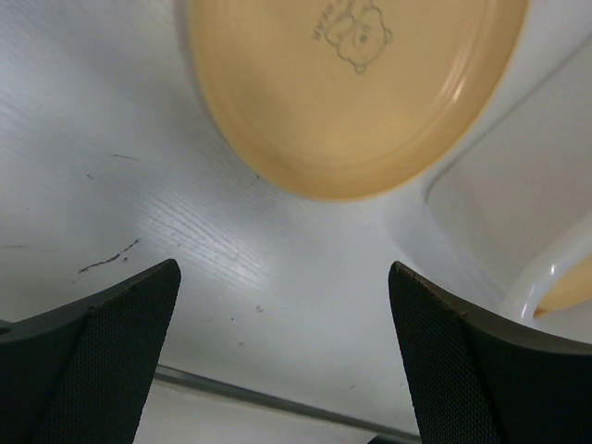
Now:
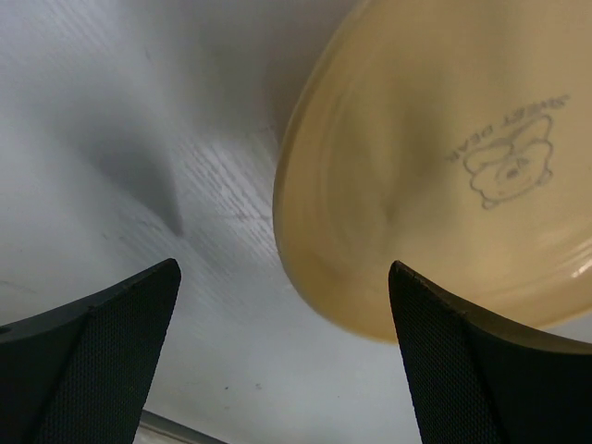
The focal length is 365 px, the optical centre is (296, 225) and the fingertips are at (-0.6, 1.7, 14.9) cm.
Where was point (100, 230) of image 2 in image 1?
[84, 172]
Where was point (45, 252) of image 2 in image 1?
[48, 207]
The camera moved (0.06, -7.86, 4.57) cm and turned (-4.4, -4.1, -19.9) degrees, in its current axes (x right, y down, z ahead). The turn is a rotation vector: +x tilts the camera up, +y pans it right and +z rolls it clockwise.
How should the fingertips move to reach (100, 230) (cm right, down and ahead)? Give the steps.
Match in image 1: (84, 172)
Lens distortion: small
Without the rotation = (84, 172) rotated by (4.4, 4.1, 19.9) degrees = (148, 82)
Disparity in y = 82 - 230 = -148 px
Pixels from centre = 82 - 225 = -143 px
Depth = (focal length · move down - pixels from centre · move ahead) / disparity = (365 · (-7.86) - (-143) · 4.57) / (-148) = (-2868.9 - (-653.51)) / (-148) = -2215.39 / (-148) = 15.0 cm
Right of the camera = (x - centre x) · depth / focal length = (100 - 296) · 15.0 / 365 = -8.1 cm
Down from the camera = (y - centre y) · depth / focal length = (230 - 225) · 15.0 / 365 = 0.2 cm
Offset = (right, down, depth) - fingertips = (-8.1, 0.2, 15.0) - (-0.6, 1.7, 14.9) = (-7.5, -1.5, 0.1) cm
Between the fingers? no
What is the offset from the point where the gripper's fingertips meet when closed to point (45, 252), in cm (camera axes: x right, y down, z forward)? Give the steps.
Match in image 1: (48, 207)
Lens distortion: small
Without the rotation = (48, 207) rotated by (4.4, 4.1, 19.9) degrees = (105, 104)
Disparity in y = 104 - 252 = -148 px
Pixels from centre = 104 - 225 = -121 px
Depth = (focal length · move down - pixels from centre · move ahead) / disparity = (365 · (-7.86) - (-121) · 4.57) / (-148) = (-2868.9 - (-552.97)) / (-148) = -2315.93 / (-148) = 15.6 cm
Right of the camera = (x - centre x) · depth / focal length = (45 - 296) · 15.6 / 365 = -10.7 cm
Down from the camera = (y - centre y) · depth / focal length = (252 - 225) · 15.6 / 365 = 1.2 cm
Offset = (right, down, depth) - fingertips = (-10.7, 1.2, 15.6) - (-0.6, 1.7, 14.9) = (-10.1, -0.5, 0.7) cm
Between the fingers? no
